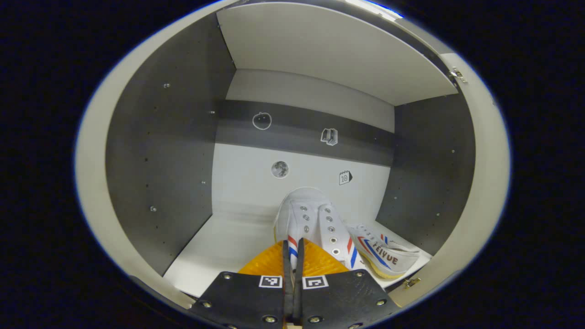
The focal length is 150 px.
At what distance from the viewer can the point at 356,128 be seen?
35.0 centimetres

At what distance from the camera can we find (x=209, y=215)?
0.975ft

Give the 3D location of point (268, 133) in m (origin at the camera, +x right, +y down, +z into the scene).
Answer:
(-0.053, -0.082, 0.312)

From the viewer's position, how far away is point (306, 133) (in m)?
0.327

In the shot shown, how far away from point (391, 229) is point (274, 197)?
1.312 ft

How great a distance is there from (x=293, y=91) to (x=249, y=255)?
40.6 centimetres

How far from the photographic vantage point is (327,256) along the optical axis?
97 millimetres

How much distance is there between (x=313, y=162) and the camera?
34.2cm

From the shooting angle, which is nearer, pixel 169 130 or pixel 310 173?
pixel 169 130

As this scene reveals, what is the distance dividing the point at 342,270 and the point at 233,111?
1.148 ft

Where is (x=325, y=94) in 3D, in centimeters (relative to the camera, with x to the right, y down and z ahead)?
(8.5, -20.9, 32.4)

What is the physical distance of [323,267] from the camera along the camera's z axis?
79 mm

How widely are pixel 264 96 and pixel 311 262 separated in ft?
1.146

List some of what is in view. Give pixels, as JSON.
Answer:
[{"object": "white sneaker", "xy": [311, 219]}, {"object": "white shelf", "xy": [228, 246]}]

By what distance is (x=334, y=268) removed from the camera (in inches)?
3.03

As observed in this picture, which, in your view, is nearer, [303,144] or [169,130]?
[169,130]

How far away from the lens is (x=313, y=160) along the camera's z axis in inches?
13.44
